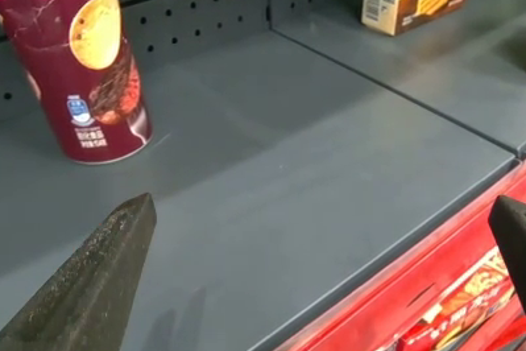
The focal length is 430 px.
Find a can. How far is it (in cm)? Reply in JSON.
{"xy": [61, 24], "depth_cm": 24.4}
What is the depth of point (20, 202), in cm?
29.2
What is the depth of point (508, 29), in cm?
45.6
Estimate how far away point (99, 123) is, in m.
0.293
